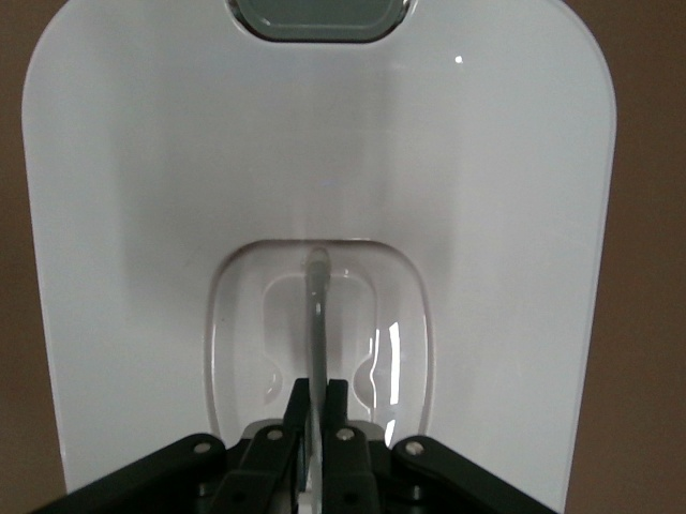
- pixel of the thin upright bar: (x=317, y=311)
